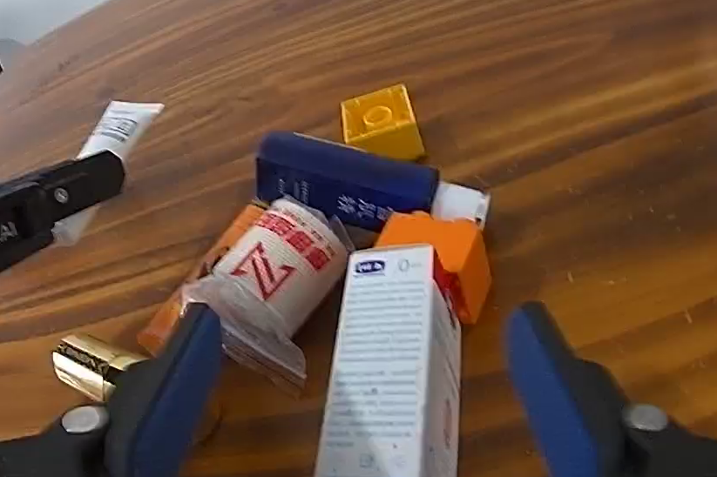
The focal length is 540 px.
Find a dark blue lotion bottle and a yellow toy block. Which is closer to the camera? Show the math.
Dark blue lotion bottle: pixel (356, 186), depth ≈ 18.9 cm
Yellow toy block: pixel (375, 124), depth ≈ 23.5 cm
Depths: 18.9 < 23.5
Closer to the camera: dark blue lotion bottle
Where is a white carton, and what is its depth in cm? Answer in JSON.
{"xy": [390, 433], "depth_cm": 10.9}
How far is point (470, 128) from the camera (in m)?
0.25
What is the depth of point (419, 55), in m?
0.31
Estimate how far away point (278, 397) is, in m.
0.17
